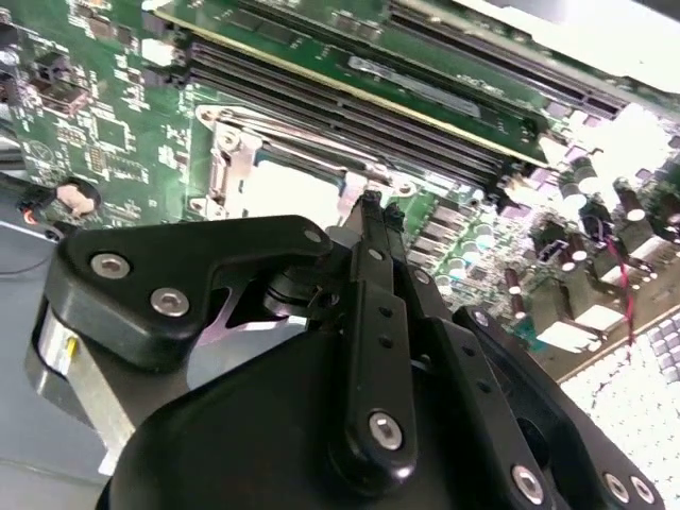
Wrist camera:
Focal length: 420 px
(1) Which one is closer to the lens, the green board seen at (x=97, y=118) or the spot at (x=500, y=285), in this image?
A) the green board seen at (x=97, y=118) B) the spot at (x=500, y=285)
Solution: A) the green board seen at (x=97, y=118)
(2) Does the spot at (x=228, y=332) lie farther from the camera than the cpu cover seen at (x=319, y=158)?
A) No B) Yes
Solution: A) No
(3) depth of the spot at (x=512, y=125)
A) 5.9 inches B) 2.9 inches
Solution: A) 5.9 inches
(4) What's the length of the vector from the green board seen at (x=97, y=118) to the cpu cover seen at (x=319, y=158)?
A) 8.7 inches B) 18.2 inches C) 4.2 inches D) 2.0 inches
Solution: C) 4.2 inches
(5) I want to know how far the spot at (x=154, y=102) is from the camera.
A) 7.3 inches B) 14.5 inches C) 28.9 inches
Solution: A) 7.3 inches
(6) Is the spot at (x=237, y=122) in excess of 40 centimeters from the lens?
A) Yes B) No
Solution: B) No
